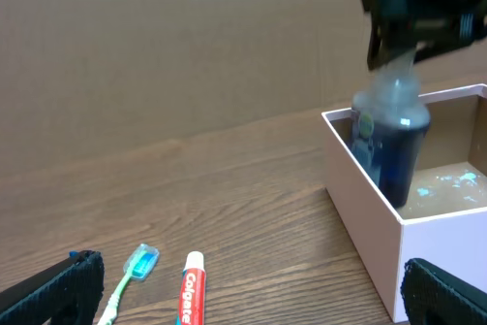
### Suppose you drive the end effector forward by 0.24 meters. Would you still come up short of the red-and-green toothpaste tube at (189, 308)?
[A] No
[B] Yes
A

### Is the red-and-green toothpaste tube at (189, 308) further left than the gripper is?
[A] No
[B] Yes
B

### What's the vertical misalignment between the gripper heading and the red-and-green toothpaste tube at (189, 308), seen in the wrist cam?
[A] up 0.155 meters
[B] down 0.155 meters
B

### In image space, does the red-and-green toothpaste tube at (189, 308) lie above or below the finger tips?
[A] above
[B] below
B

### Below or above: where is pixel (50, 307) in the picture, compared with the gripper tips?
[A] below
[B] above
A

